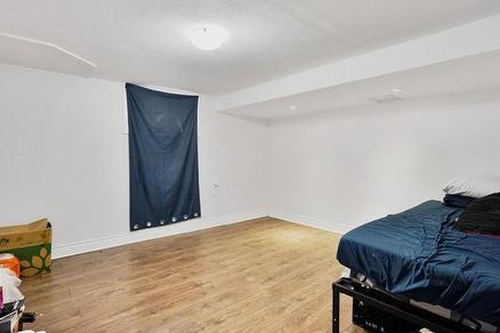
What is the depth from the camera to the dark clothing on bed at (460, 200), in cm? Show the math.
Opposite edges: (443, 197), (472, 201)
True size parallel to the image plane ≈ 30.4 cm
Apparent size = sqrt((472 - 443)^2 + (201 - 197)^2) = 29 px
Focal length ≈ 260 px
Depth = focal length * true size / apparent size = 260 * 30.4 / 29 = 272.6 cm
